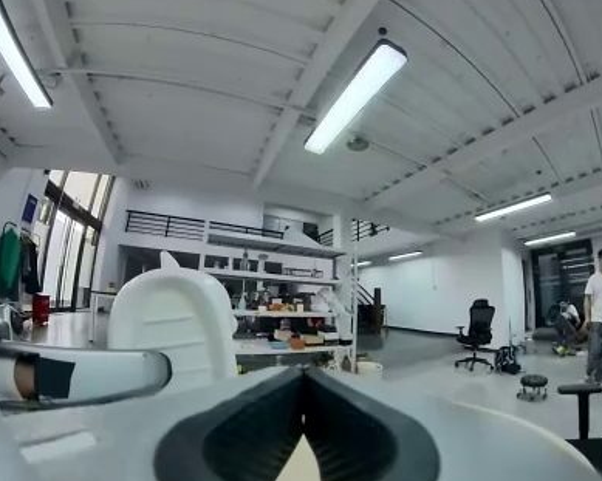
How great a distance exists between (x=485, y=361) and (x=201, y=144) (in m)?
5.327

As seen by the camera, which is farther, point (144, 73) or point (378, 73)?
point (144, 73)

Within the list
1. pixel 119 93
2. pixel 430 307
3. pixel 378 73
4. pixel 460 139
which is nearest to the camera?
pixel 378 73

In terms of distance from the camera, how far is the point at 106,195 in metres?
5.872

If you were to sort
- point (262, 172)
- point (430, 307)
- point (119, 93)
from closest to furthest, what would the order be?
point (119, 93) → point (262, 172) → point (430, 307)

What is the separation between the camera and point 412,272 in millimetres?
5783

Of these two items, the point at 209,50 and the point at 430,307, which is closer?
the point at 209,50

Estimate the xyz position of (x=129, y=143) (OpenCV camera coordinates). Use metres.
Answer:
(-2.107, -1.218, 2.392)

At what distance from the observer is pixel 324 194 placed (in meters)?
3.636

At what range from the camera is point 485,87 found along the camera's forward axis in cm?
144.2

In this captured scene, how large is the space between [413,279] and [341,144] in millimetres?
4598

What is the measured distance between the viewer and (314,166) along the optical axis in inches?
117.32

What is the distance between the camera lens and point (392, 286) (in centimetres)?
617.4

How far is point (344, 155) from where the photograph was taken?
2701 millimetres

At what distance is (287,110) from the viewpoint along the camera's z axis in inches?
76.73

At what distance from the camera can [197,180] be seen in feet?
9.730

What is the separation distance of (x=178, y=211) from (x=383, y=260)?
638.7 centimetres

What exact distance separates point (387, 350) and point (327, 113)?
4.496 metres

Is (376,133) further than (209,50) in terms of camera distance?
Yes

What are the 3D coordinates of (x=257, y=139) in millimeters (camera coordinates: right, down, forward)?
(-488, -1133, 2494)

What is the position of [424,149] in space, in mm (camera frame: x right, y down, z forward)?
(1414, -1065, 2399)

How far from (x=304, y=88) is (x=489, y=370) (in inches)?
182.45

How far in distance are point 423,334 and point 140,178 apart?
6.915 m
